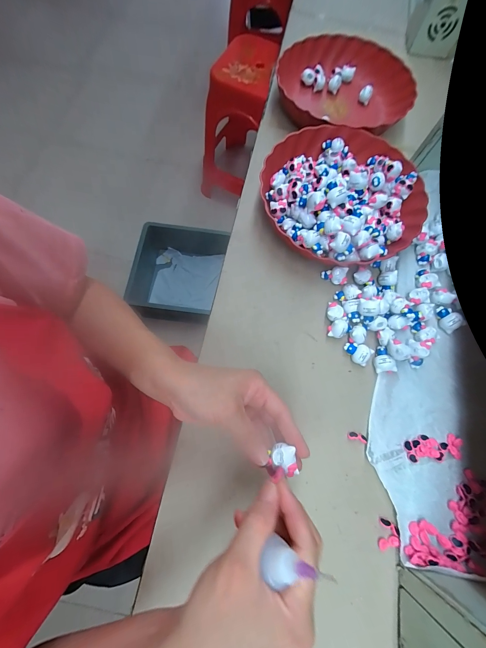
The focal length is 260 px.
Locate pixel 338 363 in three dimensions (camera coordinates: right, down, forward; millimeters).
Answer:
(130, 53, 351)

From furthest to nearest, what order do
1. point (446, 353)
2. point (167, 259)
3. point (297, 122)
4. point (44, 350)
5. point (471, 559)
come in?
point (167, 259) > point (297, 122) > point (446, 353) > point (471, 559) > point (44, 350)

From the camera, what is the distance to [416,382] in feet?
1.089

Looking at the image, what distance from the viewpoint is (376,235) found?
0.366m

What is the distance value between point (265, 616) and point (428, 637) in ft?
0.706

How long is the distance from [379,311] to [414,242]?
0.135 m

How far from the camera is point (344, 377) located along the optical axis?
1.129 feet

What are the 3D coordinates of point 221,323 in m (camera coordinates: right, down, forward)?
(-0.030, -0.001, 0.358)

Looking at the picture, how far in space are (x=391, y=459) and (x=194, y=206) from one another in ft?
4.706

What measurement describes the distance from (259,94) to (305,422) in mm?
1050

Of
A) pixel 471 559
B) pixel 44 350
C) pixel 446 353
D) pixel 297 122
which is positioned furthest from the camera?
pixel 297 122

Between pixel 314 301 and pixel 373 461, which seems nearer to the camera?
pixel 373 461

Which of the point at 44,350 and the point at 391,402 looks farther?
the point at 391,402

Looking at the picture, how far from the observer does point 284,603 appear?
154mm

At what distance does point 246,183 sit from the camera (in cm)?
42.9

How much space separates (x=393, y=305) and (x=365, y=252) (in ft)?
0.263

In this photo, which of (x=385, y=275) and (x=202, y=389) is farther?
(x=385, y=275)

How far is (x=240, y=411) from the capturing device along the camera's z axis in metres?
0.222

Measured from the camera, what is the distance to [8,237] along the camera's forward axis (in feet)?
0.646

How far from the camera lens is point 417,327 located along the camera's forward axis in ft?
1.137

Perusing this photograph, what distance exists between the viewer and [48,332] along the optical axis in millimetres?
199

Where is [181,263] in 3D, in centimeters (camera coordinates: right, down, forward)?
(-27.6, -26.9, 115.8)

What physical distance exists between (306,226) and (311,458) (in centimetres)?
30.7
